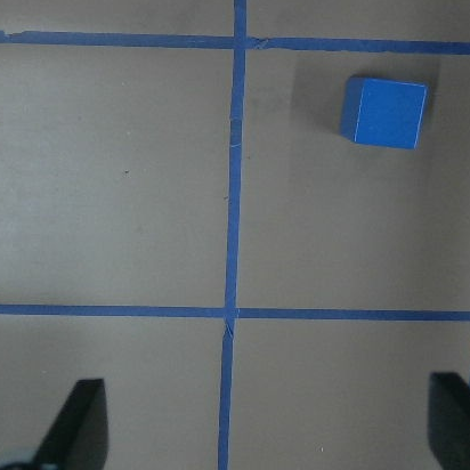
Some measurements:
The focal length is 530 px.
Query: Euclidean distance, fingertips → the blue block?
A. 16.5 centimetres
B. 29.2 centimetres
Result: B
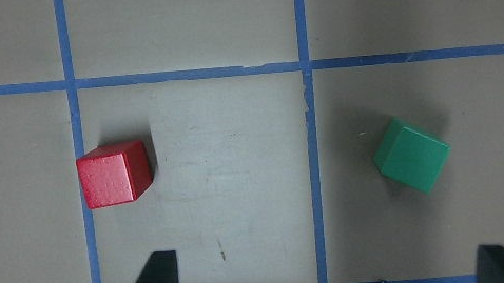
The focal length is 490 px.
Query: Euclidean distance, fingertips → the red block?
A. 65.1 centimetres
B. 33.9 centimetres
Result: B
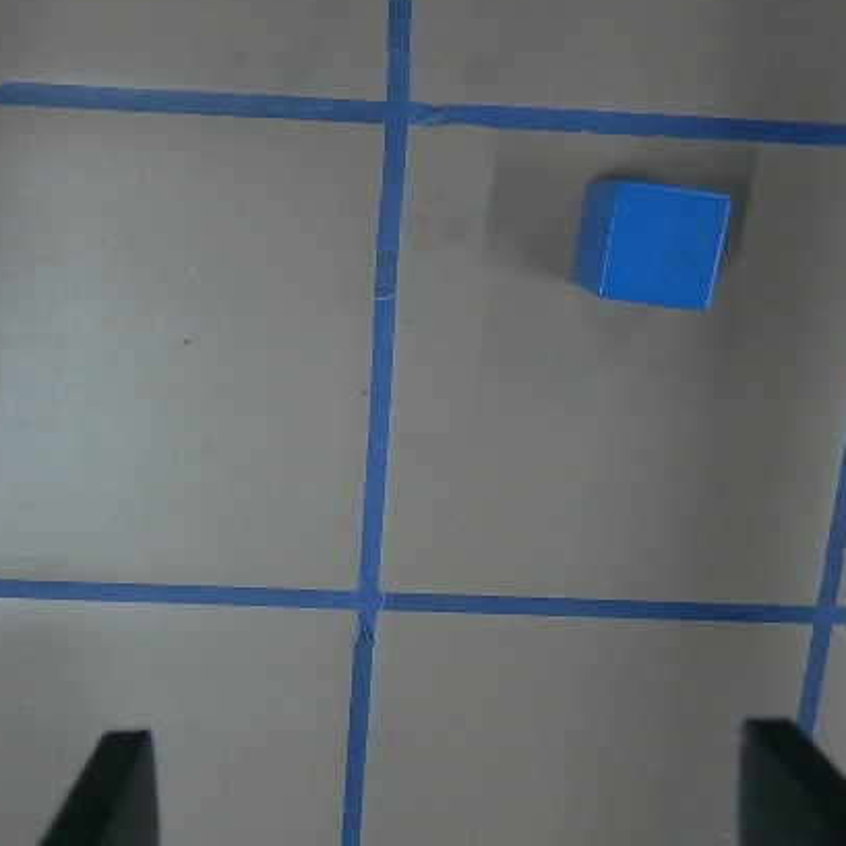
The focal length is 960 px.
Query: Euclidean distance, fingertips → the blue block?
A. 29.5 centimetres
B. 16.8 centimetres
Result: A
